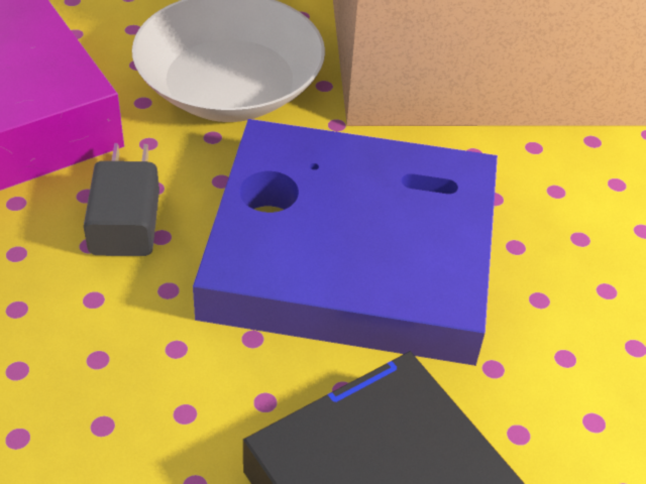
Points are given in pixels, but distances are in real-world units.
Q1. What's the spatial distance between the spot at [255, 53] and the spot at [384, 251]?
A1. ~15.5 cm

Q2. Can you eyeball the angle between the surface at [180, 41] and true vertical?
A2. ~42°

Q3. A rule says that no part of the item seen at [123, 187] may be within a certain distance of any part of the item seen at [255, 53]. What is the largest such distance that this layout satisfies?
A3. ~2.4 cm

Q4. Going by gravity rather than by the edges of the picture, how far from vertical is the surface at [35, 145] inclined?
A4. ~0°

